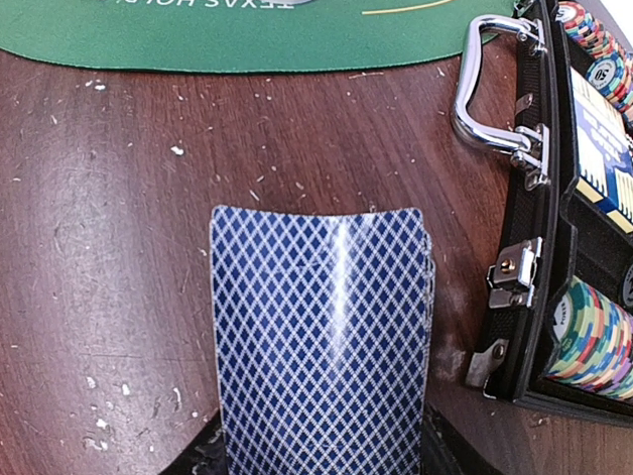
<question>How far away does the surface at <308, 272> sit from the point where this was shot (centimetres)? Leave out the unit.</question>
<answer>8.4</answer>
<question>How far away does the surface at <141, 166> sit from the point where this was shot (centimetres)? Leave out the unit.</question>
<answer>11.3</answer>
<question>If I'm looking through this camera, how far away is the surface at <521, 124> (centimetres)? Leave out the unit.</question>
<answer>14.9</answer>
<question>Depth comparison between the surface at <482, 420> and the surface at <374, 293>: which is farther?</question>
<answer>surface at <482, 420></answer>
